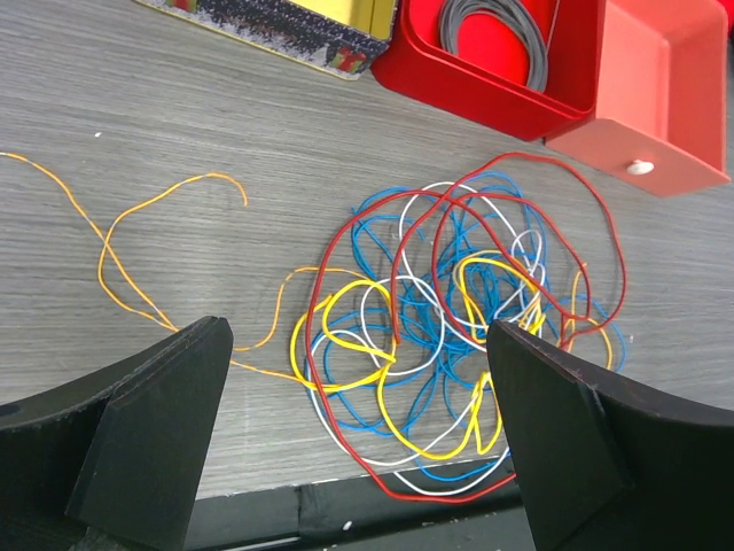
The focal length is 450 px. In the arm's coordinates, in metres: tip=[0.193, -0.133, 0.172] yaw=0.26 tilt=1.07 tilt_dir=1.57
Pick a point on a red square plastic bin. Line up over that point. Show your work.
Red square plastic bin: at (477, 85)
Going straight down, the gripper lands at: (255, 337)
Offset right in the picture ≈ 0.146 m
Offset up in the picture ≈ 0.185 m
Picture right, in the arm's axes = (cos(yaw), sin(yaw)) = (cos(0.26), sin(0.26)) = (0.966, 0.257)
Picture up, in the arm's axes = (-sin(yaw), cos(yaw)) = (-0.257, 0.966)
Move = offset right * picture right + offset up * picture up = 0.146 * (0.966, 0.257) + 0.185 * (-0.257, 0.966) = (0.093, 0.216) m
Goal = tip + move = (0.193, -0.133) + (0.093, 0.216) = (0.286, 0.083) m
Length of the move = sqrt(0.093^2 + 0.216^2) = 0.235 m
Lined up already (within 0.02 m)? 0.235 >= 0.02, so no
